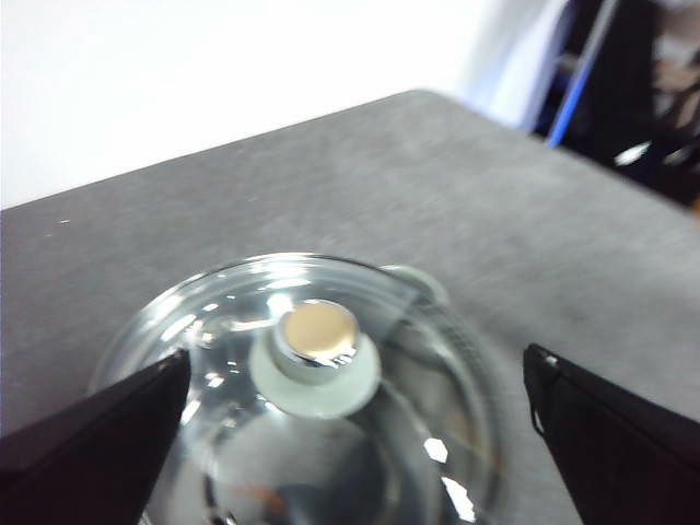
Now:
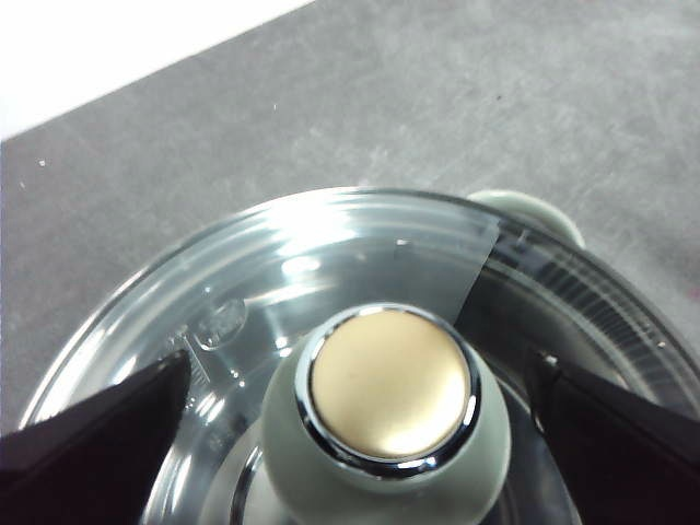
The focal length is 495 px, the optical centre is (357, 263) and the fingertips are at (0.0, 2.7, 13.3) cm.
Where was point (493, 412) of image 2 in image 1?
[367, 356]
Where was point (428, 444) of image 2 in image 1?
[334, 355]
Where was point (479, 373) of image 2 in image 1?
[363, 337]
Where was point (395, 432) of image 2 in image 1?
[321, 350]
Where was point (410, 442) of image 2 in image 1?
[327, 354]
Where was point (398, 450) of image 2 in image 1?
[321, 356]
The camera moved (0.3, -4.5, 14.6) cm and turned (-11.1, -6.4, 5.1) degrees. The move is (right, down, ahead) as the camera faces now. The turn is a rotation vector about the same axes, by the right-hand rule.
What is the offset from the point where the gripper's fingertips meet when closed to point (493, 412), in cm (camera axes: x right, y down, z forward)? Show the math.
In image 1: (367, 356)
Lens distortion: small
With the camera's turn undone = (367, 356) rotated by (11.1, 6.4, -5.1) degrees = (426, 256)
Parallax in y = 256 - 412 = -156 px
Pixels from centre = 256 - 263 = -7 px
Depth = (focal length × move down - pixels from centre × move ahead) / parallax = (495 × (-4.5) - (-7) × 14.6) / (-156) = (-2227.5 - (-102.2)) / (-156) = -2125.3 / (-156) = 13.6 cm
Right of the camera = (x - centre x) × depth / focal length = (493 - 357) × 13.6 / 495 = 3.7 cm
Down from the camera = (y - centre y) × depth / focal length = (412 - 263) × 13.6 / 495 = 4.1 cm
Offset = (right, down, depth) - fingertips = (3.7, 4.1, 13.6) - (0.0, 2.7, 13.3) = (3.7, 1.4, 0.3) cm
Between the fingers? maybe
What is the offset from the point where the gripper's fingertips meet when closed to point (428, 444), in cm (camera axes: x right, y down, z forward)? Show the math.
In image 1: (334, 355)
Lens distortion: small
With the camera's turn undone = (334, 355) rotated by (11.1, 6.4, -5.1) degrees = (393, 257)
Parallax in y = 257 - 444 = -187 px
Pixels from centre = 257 - 263 = -6 px
Depth = (focal length × move down - pixels from centre × move ahead) / parallax = (495 × (-4.5) - (-6) × 14.6) / (-187) = (-2227.5 - (-87.6)) / (-187) = -2139.9 / (-187) = 11.4 cm
Right of the camera = (x - centre x) × depth / focal length = (428 - 357) × 11.4 / 495 = 1.6 cm
Down from the camera = (y - centre y) × depth / focal length = (444 - 263) × 11.4 / 495 = 4.2 cm
Offset = (right, down, depth) - fingertips = (1.6, 4.2, 11.4) - (0.0, 2.7, 13.3) = (1.6, 1.5, -1.9) cm
Between the fingers? yes
